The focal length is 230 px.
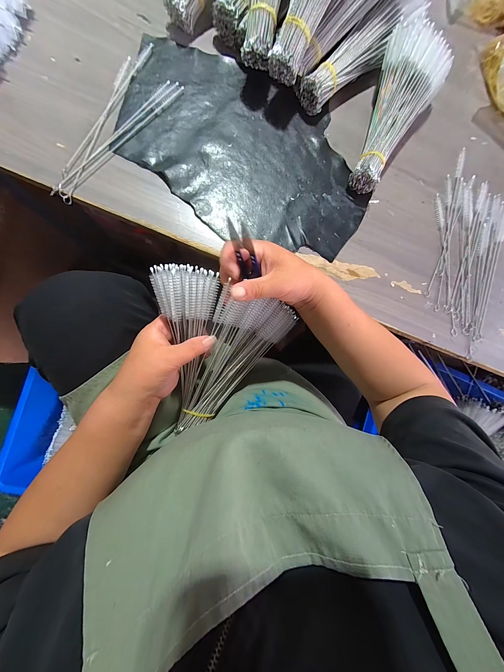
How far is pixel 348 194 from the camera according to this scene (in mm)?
362

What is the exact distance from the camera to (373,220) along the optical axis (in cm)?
36.5

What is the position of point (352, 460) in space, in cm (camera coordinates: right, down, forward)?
(7.9, 9.7, 17.7)

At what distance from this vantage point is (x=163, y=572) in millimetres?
141

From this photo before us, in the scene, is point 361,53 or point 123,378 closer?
point 123,378

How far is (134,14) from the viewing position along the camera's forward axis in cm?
33.9

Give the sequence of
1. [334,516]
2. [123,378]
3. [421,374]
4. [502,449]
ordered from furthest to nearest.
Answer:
[502,449] → [421,374] → [123,378] → [334,516]

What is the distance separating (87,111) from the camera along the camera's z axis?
0.32 metres

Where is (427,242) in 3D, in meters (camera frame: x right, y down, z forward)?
(0.289, -0.155, 0.376)

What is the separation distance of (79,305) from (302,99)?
439mm

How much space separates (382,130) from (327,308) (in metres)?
0.30

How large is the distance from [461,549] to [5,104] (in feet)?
2.16

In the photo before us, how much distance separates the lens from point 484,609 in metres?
0.12

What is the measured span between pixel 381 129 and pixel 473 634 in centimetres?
52.0

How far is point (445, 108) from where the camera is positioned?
1.317 ft

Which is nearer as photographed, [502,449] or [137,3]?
[137,3]

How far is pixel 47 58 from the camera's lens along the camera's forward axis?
0.32 meters

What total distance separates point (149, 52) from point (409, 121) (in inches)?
15.73

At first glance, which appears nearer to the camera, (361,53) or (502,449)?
(361,53)

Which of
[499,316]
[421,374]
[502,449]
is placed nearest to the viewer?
[421,374]

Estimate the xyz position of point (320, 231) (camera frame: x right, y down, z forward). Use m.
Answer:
(0.106, -0.163, 0.353)

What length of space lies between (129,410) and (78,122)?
1.320 feet

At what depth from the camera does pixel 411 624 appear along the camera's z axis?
12.7 cm
